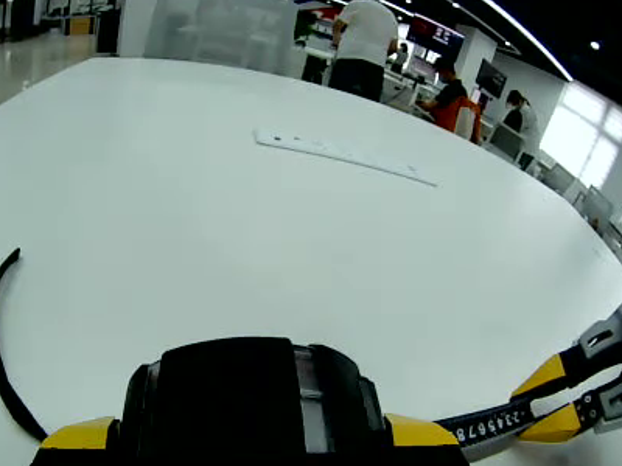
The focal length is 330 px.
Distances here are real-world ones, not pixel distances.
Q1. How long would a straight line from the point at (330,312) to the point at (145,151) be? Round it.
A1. around 25 centimeters

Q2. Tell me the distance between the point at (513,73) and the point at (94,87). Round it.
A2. around 691 centimeters

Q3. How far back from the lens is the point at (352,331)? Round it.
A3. around 21 centimeters

